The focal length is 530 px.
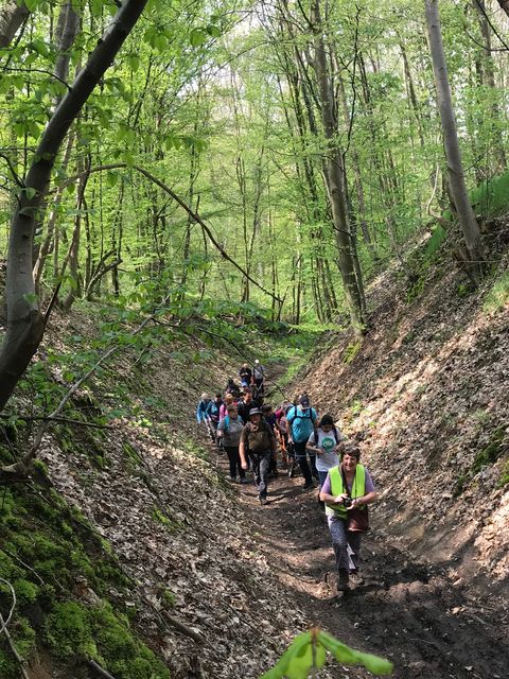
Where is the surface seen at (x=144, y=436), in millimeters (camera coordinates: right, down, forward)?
(-2179, 1926, 10516)

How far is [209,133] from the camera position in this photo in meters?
19.3

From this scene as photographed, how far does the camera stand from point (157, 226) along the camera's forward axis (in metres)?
23.0

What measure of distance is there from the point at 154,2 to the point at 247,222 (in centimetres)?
3167

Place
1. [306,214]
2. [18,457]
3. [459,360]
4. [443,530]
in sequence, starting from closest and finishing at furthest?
[18,457] < [443,530] < [459,360] < [306,214]

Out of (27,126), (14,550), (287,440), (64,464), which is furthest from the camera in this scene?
(287,440)

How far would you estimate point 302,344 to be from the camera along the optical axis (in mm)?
4242

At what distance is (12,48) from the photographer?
2.77 meters

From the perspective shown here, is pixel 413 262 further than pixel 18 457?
Yes

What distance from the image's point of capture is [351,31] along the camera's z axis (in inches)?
530

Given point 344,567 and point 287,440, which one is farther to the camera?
point 287,440

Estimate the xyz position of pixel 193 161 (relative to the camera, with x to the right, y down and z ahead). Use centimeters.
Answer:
(-265, -771, 2300)

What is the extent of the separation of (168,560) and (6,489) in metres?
2.19

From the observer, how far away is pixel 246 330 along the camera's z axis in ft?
12.7

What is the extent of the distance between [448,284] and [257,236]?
2273cm

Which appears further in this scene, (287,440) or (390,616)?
(287,440)

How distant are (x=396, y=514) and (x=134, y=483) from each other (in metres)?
4.34

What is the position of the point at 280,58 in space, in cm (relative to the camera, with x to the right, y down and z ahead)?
(104, -1121, 2117)

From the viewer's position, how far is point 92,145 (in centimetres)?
395

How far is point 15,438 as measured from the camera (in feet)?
16.9

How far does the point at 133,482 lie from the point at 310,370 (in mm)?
13562

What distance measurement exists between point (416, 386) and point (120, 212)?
11602mm

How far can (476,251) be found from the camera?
11.8 meters
